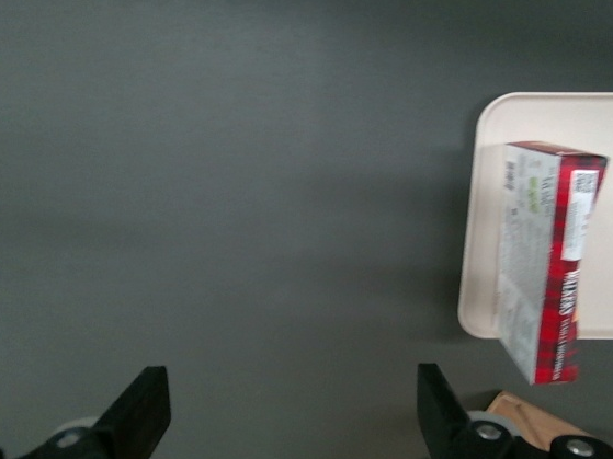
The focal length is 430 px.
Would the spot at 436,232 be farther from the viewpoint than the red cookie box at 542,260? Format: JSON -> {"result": true}
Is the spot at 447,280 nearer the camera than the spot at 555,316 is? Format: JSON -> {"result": false}
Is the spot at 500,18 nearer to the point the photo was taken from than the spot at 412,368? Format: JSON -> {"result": true}
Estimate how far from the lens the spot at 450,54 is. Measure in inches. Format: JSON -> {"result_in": 16}
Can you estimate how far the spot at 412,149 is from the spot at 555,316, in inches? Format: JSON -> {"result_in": 8}
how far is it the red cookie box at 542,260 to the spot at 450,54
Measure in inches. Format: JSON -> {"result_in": 8}
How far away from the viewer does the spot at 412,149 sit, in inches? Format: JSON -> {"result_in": 17}
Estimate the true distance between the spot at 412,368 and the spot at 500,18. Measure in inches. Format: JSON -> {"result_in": 15}
